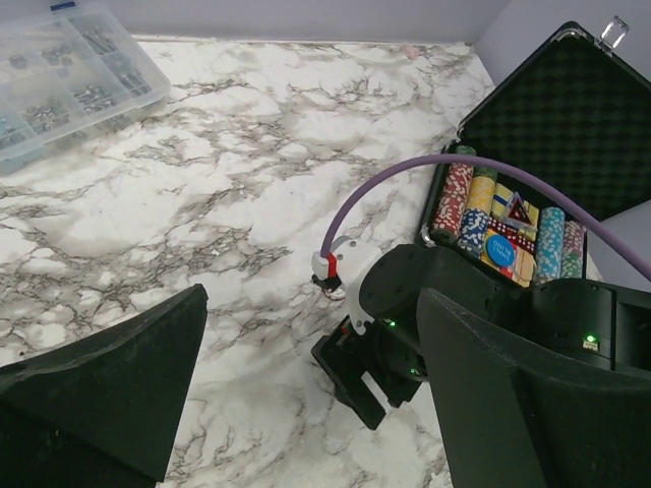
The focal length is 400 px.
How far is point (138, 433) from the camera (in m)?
0.099
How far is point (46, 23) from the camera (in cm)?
43.8
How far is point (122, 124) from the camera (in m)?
0.462
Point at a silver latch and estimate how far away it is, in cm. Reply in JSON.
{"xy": [617, 27], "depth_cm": 46.6}
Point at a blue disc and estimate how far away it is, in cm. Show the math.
Location: (500, 249)
Endpoints: (489, 239), (512, 262)
Size in the image = sqrt((512 - 489)^2 + (262 - 239)^2) = 33 px
Actual size: about 4.9 cm
Depth = focal length * actual size / size in the image = 400 * 4.9 / 33 = 59.4 cm
